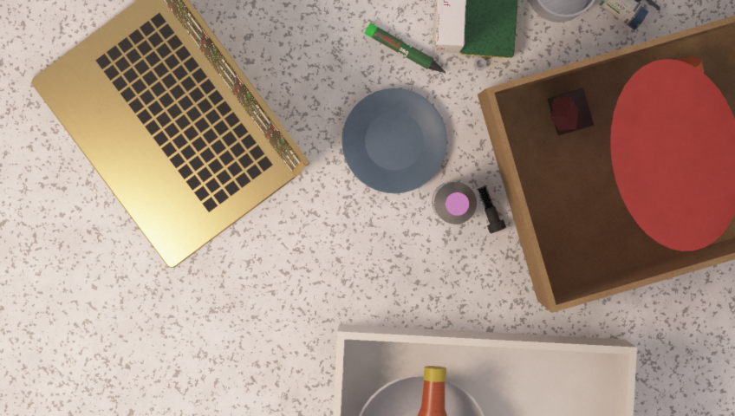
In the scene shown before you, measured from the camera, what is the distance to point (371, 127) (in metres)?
2.734

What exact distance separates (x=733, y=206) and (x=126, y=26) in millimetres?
864

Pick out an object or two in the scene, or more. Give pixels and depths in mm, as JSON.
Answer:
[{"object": "battery", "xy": [626, 11], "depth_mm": 2701}, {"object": "block", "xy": [564, 113], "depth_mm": 2641}]

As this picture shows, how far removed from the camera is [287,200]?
274.0 cm

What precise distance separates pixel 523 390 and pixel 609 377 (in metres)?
0.121

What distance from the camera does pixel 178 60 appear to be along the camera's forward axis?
8.939 ft

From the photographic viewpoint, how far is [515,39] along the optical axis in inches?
107.67

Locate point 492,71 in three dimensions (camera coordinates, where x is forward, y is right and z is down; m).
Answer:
(2.736, 0.174, -0.190)

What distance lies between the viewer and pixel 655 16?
273.4 centimetres

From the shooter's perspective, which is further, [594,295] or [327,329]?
[327,329]

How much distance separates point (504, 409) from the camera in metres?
2.743

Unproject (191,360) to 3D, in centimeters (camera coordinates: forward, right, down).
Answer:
(274.6, -24.6, 21.2)

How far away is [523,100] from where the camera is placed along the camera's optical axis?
2734 mm

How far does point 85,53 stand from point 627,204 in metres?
0.793

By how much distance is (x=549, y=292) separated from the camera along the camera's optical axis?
2.522 meters

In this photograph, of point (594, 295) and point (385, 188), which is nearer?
point (594, 295)

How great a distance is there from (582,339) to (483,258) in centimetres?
17.8
